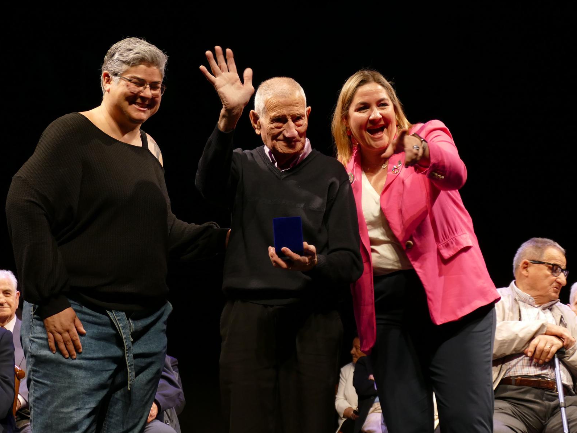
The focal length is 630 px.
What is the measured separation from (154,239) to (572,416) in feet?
7.25

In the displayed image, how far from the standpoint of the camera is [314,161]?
1.81m

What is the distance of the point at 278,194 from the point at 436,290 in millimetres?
505

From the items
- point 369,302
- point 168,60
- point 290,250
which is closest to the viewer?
point 290,250

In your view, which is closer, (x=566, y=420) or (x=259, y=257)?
(x=259, y=257)

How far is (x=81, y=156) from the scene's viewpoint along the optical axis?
157 cm

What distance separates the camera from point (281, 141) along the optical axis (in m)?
1.75

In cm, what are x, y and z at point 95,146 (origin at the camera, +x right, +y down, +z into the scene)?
(-50, -18, 160)

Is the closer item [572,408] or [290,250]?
[290,250]

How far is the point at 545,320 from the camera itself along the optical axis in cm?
314

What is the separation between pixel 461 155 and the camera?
476cm

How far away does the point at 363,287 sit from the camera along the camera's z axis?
1814mm

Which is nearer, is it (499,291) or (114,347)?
(114,347)

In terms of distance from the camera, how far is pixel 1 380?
2685 mm

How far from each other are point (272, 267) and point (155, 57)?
65 cm

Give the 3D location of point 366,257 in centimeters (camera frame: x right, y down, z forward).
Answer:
(22, 12, 182)

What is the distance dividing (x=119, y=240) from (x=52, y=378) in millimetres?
368

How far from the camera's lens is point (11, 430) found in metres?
2.66

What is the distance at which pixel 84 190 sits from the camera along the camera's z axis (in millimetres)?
1565

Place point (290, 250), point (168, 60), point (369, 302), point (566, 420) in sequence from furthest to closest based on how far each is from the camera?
point (168, 60) > point (566, 420) > point (369, 302) > point (290, 250)

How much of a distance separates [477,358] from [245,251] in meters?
0.70

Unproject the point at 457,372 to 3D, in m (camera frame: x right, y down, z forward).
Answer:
(0.46, 0.42, 1.73)

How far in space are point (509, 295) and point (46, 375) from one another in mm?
2389
